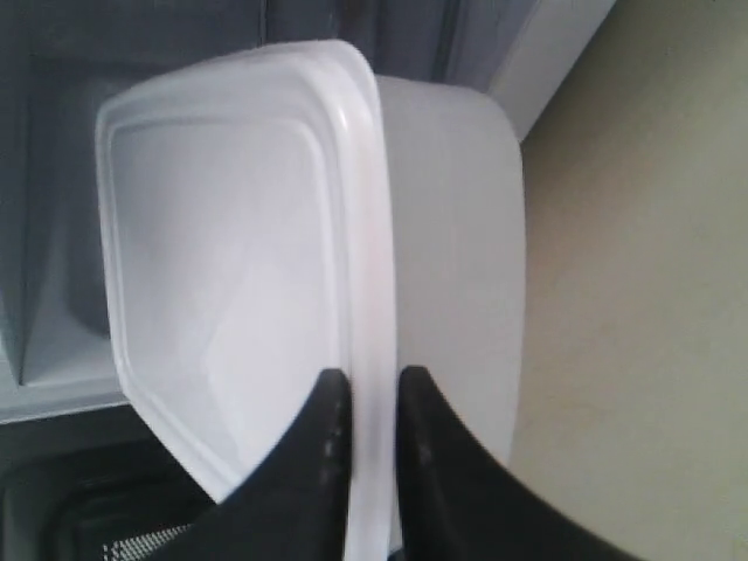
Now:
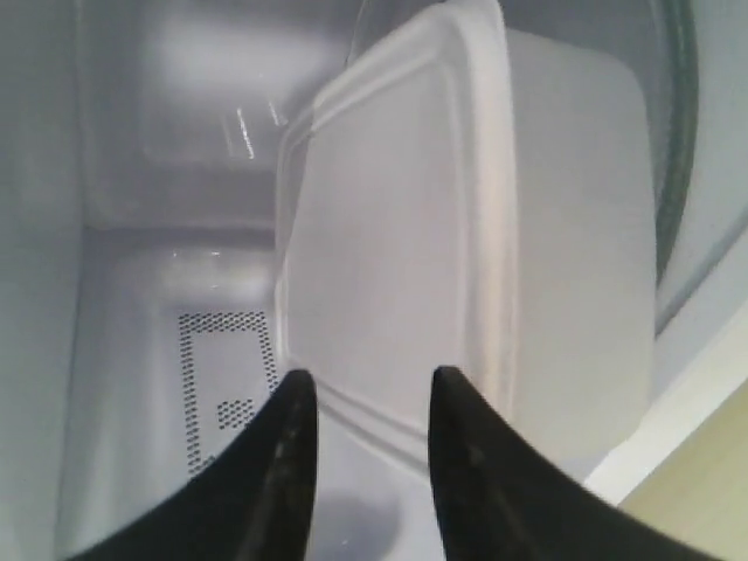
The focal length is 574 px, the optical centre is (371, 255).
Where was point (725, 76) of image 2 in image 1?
out of view
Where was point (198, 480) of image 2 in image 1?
on the gripper
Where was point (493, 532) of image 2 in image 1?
on the gripper
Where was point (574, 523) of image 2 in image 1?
on the gripper
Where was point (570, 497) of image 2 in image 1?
on the gripper
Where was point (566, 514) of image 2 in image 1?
on the gripper
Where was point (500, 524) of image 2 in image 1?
on the gripper
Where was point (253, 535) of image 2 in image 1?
on the gripper
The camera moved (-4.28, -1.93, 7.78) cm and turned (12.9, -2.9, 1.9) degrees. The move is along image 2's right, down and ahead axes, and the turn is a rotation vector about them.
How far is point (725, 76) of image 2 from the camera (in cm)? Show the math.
Match in image 1: out of view, so can't triangulate
Estimated depth ≈ 15.0 cm
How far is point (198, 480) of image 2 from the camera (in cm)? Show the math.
Match in image 1: it moves with the camera, so can't triangulate
Estimated depth ≈ 7.7 cm
